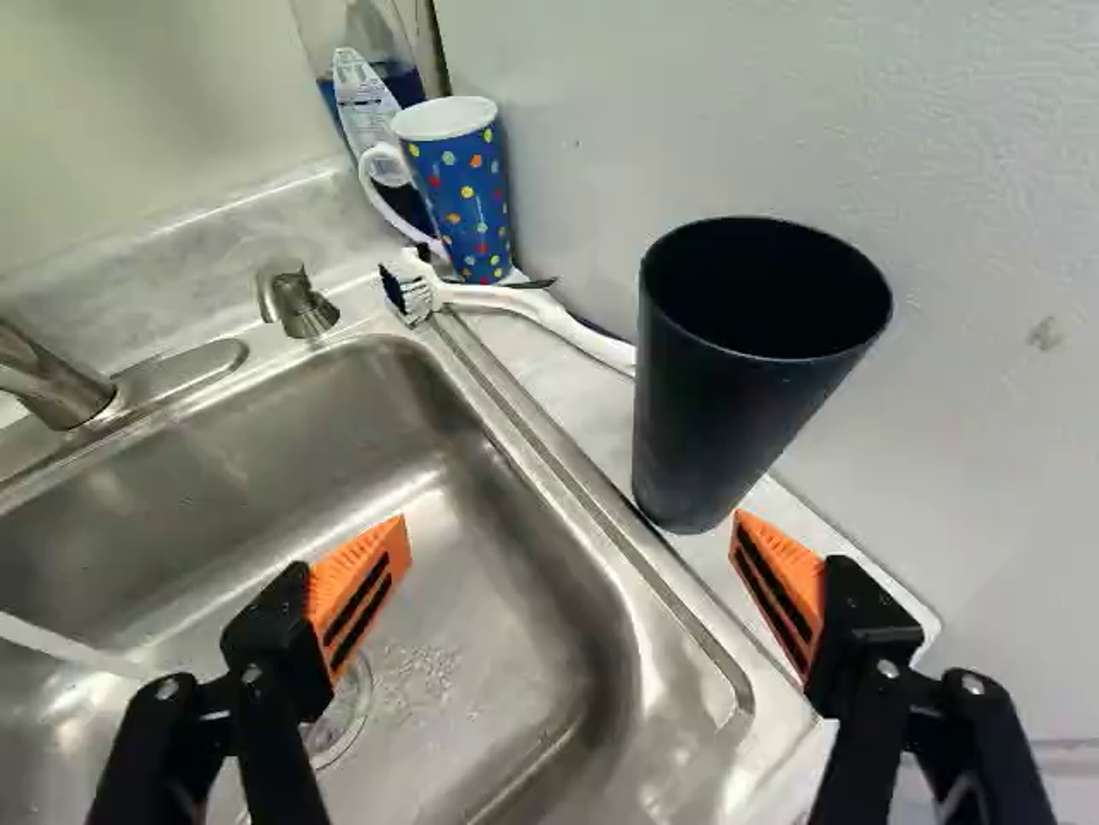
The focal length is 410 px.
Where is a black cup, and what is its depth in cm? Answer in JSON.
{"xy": [737, 378], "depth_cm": 13.8}
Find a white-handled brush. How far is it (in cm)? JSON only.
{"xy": [540, 311], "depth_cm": 37.3}
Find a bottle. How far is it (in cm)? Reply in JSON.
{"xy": [364, 86], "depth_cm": 34.1}
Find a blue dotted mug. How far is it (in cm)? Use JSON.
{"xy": [466, 198], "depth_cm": 35.4}
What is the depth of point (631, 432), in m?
0.317
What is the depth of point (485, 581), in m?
0.455
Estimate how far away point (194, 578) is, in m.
0.437
